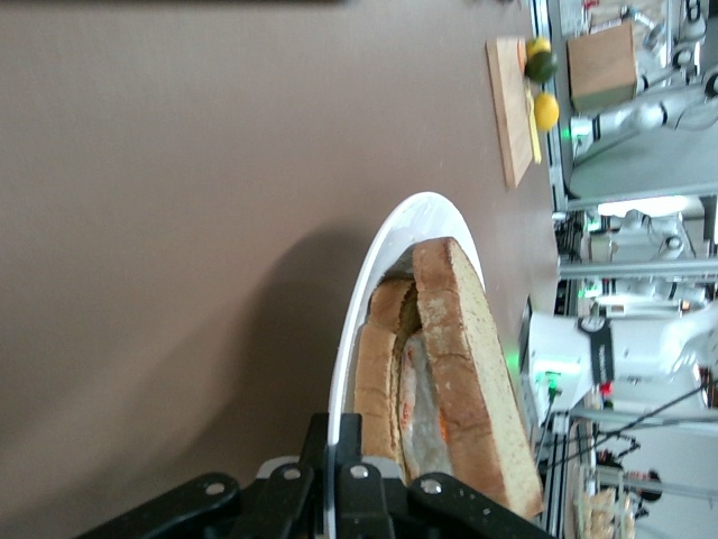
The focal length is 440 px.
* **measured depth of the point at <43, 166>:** 13.1cm
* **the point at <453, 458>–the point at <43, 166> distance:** 16.9cm
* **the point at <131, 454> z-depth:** 14.9cm
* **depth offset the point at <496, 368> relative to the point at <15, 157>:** 8.1cm
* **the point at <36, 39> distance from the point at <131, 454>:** 13.6cm
